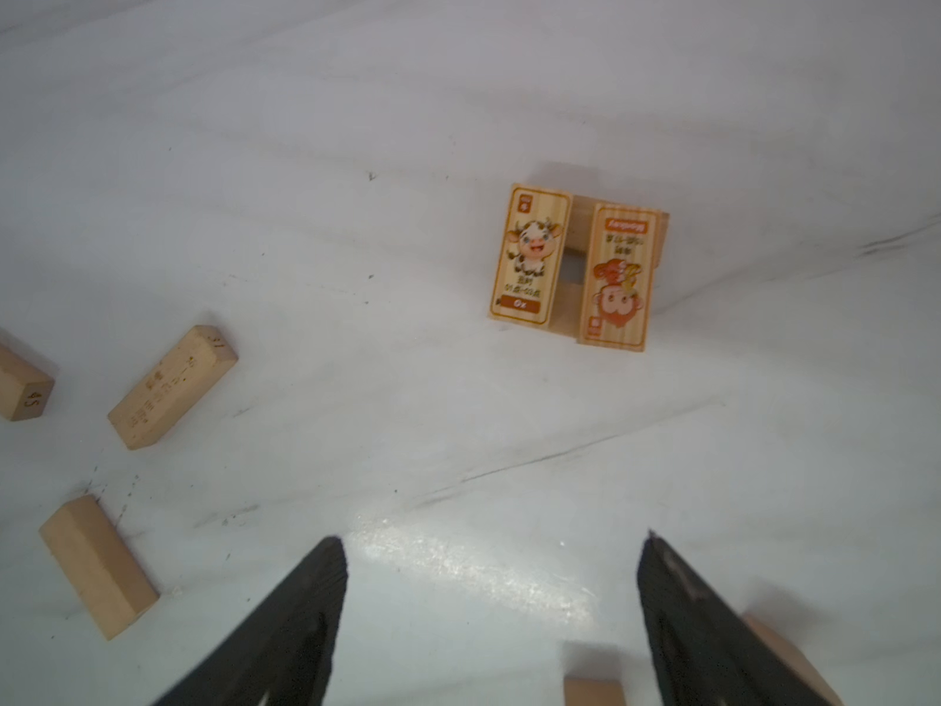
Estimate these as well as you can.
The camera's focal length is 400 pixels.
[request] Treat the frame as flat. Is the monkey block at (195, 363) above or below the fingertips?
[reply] Above.
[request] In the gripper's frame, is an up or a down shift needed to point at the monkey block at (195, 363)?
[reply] Down.
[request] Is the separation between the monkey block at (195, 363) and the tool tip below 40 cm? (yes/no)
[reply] Yes.
